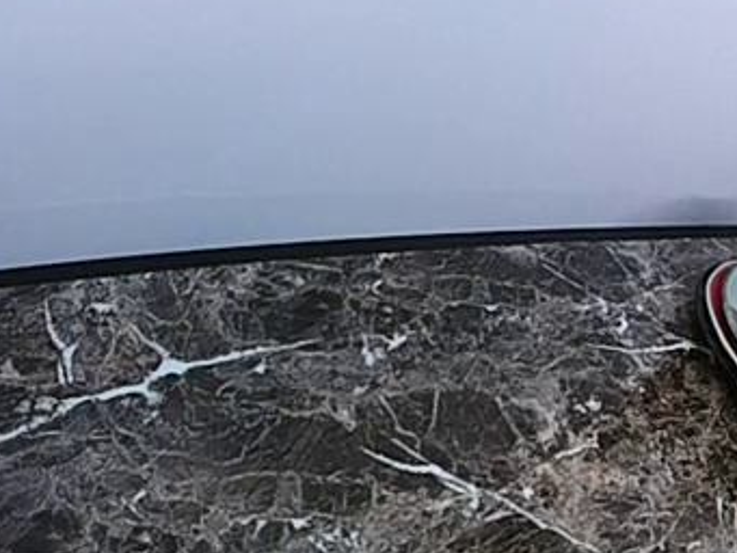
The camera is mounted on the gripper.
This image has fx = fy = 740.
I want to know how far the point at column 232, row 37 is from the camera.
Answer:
44.4 centimetres
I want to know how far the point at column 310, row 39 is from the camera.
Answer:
46.6 centimetres
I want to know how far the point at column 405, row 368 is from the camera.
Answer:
51.0 centimetres
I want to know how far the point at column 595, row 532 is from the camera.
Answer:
45.5 centimetres
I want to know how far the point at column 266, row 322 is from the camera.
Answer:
50.5 centimetres
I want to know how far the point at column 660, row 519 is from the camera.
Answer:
47.7 centimetres
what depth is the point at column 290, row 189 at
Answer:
55.2 centimetres
